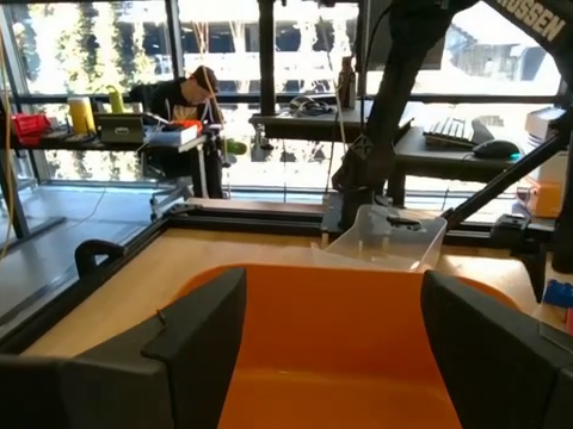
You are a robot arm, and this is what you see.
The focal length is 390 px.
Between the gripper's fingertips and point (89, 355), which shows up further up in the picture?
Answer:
In the picture, the gripper's fingertips appear further up.
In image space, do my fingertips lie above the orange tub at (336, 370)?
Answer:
Yes.
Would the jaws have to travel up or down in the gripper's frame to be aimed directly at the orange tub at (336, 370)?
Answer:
It's down in the gripper's frame.
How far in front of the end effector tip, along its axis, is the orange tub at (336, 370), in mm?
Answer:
About 215 millimeters.
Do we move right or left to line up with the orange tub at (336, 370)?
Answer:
The orange tub at (336, 370)? right.
